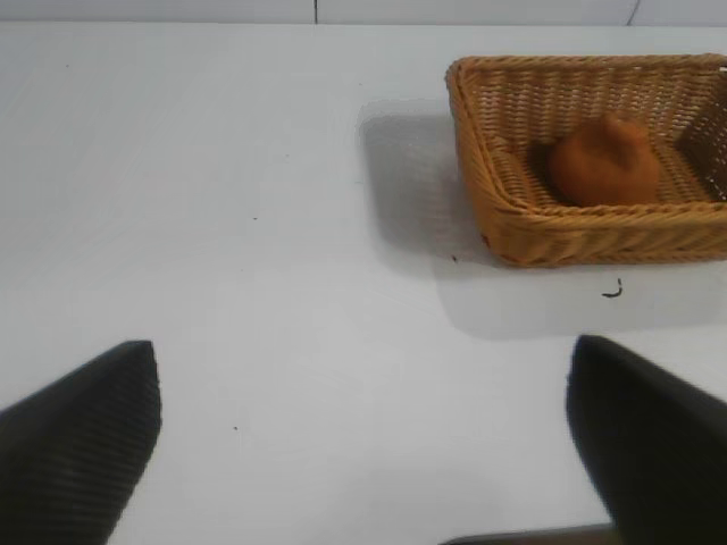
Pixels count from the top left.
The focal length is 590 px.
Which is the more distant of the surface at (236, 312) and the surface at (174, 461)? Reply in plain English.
Of the surface at (236, 312) and the surface at (174, 461), the more remote from the camera is the surface at (236, 312).
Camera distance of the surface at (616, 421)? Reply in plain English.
Looking through the camera, the surface at (616, 421) is about 4.1 inches away.
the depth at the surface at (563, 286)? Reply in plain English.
The distance between the lens and the surface at (563, 286) is 18.4 inches.
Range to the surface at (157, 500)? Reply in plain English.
In camera coordinates, the surface at (157, 500) has a depth of 13.6 inches.
